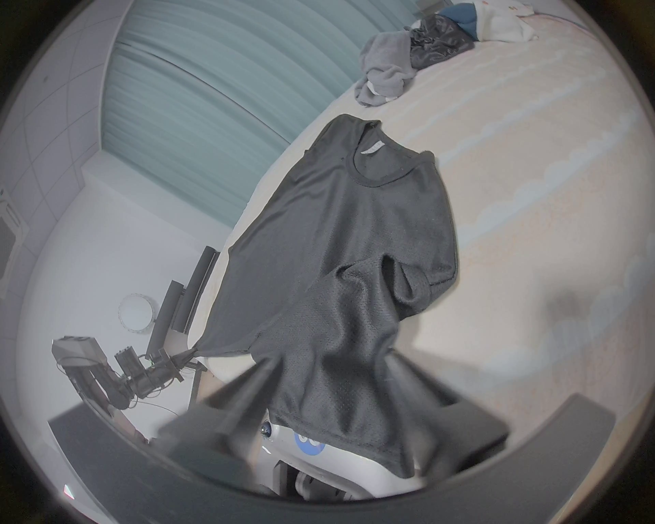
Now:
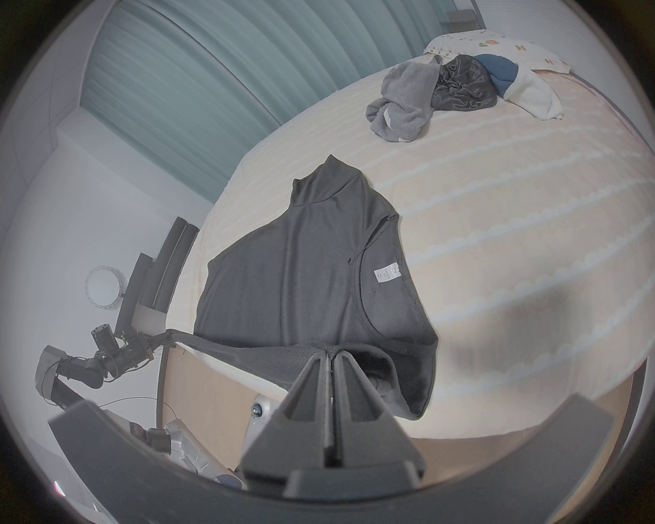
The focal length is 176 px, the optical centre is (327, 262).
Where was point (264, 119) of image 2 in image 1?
[273, 142]
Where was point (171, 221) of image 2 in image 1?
[200, 250]
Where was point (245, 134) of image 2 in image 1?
[258, 160]
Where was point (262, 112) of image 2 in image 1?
[270, 136]
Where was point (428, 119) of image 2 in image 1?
[412, 76]
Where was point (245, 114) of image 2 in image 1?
[255, 141]
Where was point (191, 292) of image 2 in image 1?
[209, 304]
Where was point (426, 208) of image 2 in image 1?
[423, 129]
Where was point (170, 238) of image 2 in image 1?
[199, 265]
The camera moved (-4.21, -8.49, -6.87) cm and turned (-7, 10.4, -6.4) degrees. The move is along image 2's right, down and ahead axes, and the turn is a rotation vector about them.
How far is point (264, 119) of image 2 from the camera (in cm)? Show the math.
Same point in image 1: (273, 142)
Lens distortion: too large to triangulate
Depth: about 124.8 cm
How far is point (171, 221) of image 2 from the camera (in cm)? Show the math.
Same point in image 1: (200, 250)
Lens distortion: too large to triangulate
Depth: about 176.7 cm
